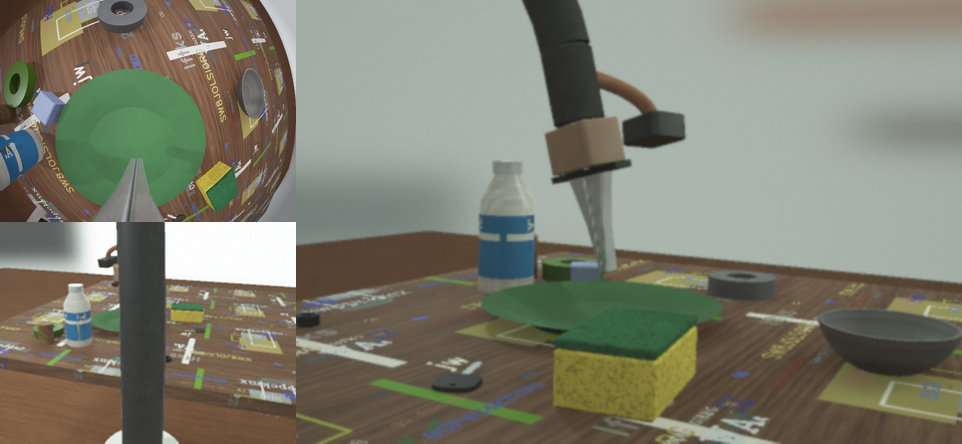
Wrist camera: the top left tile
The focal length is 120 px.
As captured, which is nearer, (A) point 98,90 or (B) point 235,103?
(A) point 98,90

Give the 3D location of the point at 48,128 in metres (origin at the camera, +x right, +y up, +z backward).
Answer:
(-0.140, -0.024, -0.127)

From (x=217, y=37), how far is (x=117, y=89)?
20.7 centimetres

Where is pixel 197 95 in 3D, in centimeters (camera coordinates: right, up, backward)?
(7.2, 2.2, -16.6)

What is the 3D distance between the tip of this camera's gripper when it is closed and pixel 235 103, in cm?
20.1

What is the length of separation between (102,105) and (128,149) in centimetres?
6.4

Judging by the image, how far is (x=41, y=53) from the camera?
0.387 ft

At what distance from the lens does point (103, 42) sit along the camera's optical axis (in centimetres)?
13.7

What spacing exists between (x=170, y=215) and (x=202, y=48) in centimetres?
30.7

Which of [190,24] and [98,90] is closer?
[98,90]

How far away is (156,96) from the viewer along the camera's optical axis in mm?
143

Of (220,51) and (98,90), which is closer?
(98,90)

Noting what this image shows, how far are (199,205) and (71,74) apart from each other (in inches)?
12.87

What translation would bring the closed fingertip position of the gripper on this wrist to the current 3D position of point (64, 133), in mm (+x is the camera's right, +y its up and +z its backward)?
(-91, 23, -10)

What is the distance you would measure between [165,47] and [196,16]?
0.106m

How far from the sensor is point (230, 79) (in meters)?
0.179

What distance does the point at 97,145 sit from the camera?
139 mm

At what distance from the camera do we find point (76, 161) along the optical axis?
0.127m

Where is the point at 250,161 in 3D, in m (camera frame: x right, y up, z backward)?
(0.263, -0.131, -0.208)

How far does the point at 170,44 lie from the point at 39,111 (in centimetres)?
19.4

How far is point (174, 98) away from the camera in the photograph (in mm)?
145

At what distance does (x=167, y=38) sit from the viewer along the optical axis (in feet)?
0.504

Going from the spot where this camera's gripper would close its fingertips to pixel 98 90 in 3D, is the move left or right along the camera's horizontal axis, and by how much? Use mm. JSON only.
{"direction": "left", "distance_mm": 45}

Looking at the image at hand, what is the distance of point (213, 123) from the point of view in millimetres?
174
